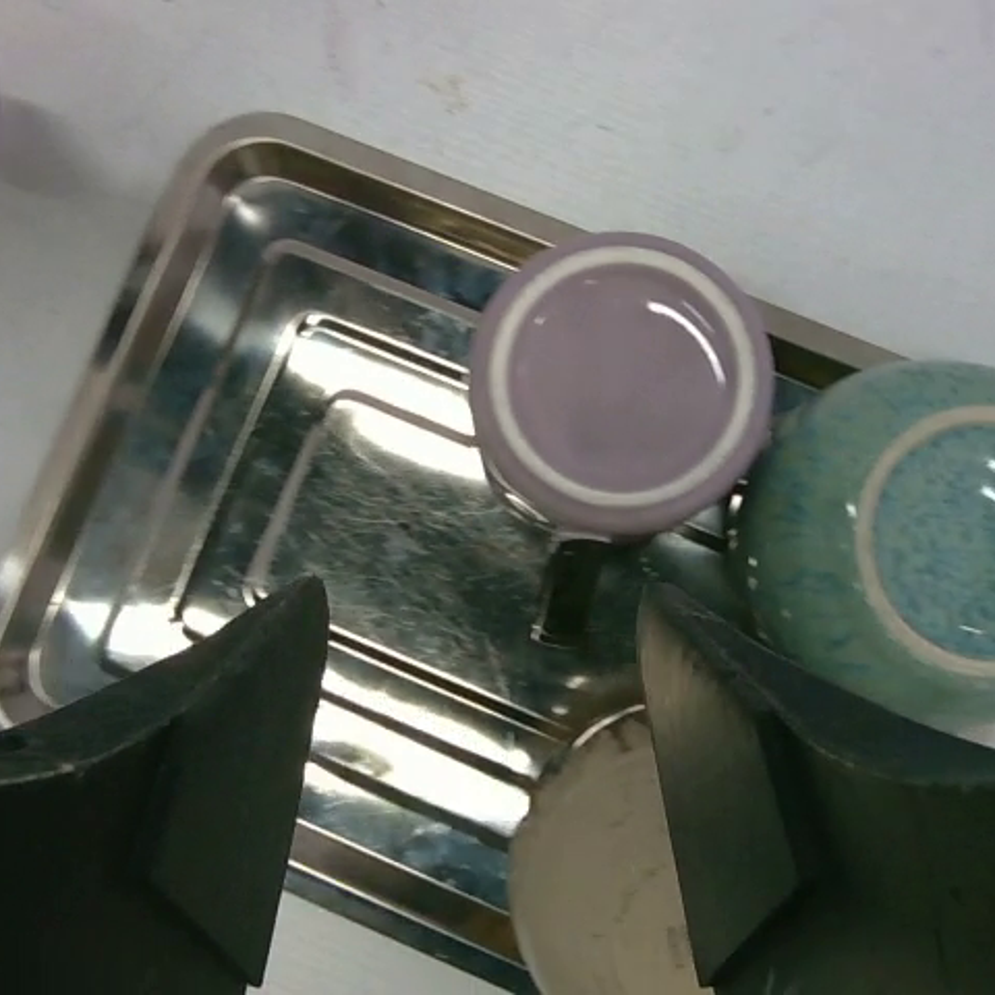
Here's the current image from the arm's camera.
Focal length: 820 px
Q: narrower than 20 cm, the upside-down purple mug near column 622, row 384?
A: Yes
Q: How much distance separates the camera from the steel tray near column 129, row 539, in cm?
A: Looking through the camera, the steel tray near column 129, row 539 is about 30.5 cm away.
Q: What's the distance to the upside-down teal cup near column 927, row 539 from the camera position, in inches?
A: The camera is separated from the upside-down teal cup near column 927, row 539 by 8.3 in.
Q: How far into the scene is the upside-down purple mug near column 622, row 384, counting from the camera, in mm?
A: Relative to the camera, the upside-down purple mug near column 622, row 384 sits at a depth of 216 mm.
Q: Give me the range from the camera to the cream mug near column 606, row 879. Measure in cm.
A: The cream mug near column 606, row 879 has a depth from the camera of 20.7 cm.
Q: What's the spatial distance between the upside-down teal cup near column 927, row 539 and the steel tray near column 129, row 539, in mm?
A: Going straight from the upside-down teal cup near column 927, row 539 to the steel tray near column 129, row 539 covers 267 mm.
